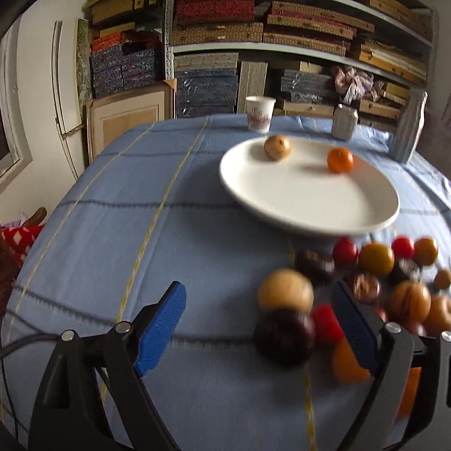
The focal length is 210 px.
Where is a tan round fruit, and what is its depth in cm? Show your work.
Position in the image: (287, 288)
Opposite edges: (259, 287), (313, 292)
Size in pixels = √((313 − 259)² + (292 − 287)²) = 54 px
Physical size ≈ 4.3 cm
Distance from the camera = focal length × physical size ÷ size in pixels = 210 × 4.3 ÷ 54 = 16.7 cm
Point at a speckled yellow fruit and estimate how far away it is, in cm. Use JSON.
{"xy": [375, 256], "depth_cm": 17.8}
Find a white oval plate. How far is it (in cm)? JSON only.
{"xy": [294, 193], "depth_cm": 28.5}
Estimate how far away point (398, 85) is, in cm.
102.9
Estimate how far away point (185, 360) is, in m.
0.132
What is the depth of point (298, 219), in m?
0.240
